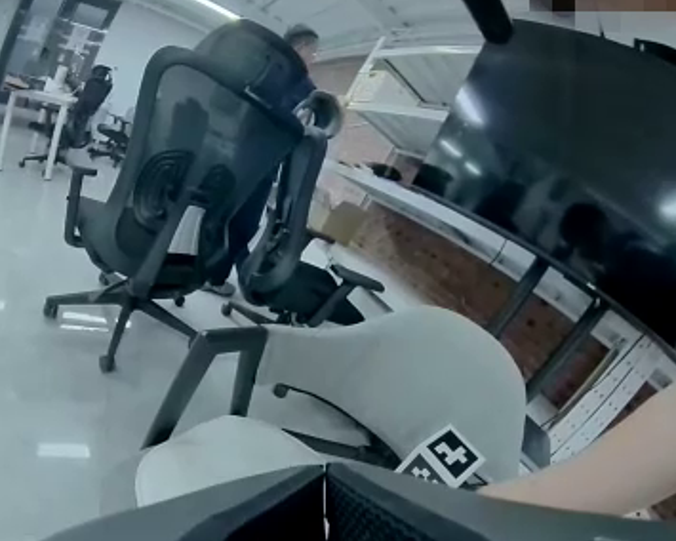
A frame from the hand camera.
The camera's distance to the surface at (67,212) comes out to 746 mm.
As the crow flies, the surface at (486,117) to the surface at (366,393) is 885 mm.
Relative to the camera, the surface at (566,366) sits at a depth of 1111 mm.
